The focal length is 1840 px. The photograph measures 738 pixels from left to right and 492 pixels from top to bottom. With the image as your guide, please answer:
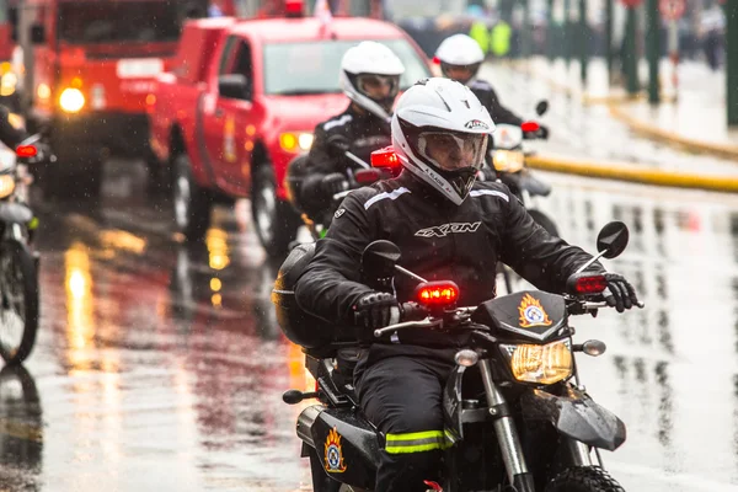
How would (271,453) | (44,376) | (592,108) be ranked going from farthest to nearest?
1. (592,108)
2. (44,376)
3. (271,453)

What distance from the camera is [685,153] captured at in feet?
78.9

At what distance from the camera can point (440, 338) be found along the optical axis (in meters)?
5.79

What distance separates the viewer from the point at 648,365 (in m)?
10.2

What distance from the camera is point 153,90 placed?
19328 mm

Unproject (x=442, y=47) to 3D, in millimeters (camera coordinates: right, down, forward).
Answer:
(510, -1386, 12828)

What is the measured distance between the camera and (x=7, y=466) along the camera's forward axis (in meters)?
8.20

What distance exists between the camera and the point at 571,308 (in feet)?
18.3

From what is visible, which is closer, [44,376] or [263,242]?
[44,376]

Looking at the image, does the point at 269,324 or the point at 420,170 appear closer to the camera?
the point at 420,170

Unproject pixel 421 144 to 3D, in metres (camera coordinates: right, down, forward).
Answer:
(0.17, -0.32, 5.86)

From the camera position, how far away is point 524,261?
607 cm

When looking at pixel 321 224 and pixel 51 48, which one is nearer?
pixel 321 224

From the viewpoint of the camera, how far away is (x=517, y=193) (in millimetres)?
12805

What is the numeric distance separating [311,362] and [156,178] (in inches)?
645

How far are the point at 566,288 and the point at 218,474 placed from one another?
2643 mm

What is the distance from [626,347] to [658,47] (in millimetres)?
24507

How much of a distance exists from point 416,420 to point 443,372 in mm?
288

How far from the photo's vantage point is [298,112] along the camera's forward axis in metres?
15.4

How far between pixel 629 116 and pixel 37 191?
40.7 ft

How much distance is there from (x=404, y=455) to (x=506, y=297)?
584 millimetres

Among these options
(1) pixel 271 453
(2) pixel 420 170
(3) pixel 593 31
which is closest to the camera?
(2) pixel 420 170

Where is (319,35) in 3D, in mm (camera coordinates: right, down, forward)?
(-440, -1862, 16234)
